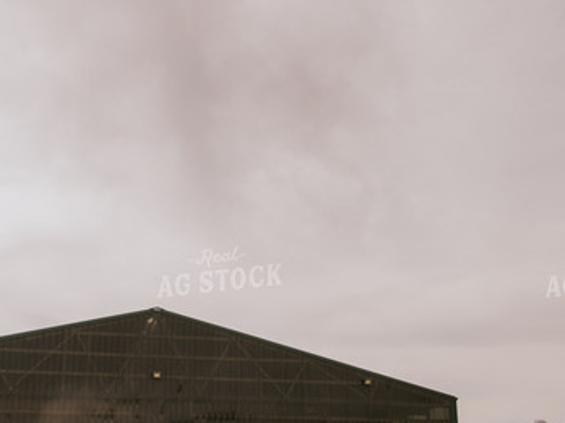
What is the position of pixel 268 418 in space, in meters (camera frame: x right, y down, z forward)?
(-0.58, 8.72, 28.97)

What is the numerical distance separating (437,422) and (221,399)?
9.60 meters

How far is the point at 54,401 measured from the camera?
2735 centimetres

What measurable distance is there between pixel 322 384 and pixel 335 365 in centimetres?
103

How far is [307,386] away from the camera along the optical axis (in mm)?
29769

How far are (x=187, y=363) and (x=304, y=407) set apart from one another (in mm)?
5261

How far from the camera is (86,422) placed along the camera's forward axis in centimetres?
2747

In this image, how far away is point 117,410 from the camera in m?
27.8

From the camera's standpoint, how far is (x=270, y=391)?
29364 millimetres

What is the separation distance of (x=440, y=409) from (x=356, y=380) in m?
4.07

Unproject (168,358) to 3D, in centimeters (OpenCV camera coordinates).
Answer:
(-474, 619, 2894)

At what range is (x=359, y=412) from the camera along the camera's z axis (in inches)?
1176

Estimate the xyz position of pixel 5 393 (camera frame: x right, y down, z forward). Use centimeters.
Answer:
(-1074, 712, 2699)

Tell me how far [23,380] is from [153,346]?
520 cm

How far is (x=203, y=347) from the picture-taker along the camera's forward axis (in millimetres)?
29436

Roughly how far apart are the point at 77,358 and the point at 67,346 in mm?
654

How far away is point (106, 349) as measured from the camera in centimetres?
2849

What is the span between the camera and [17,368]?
2732cm
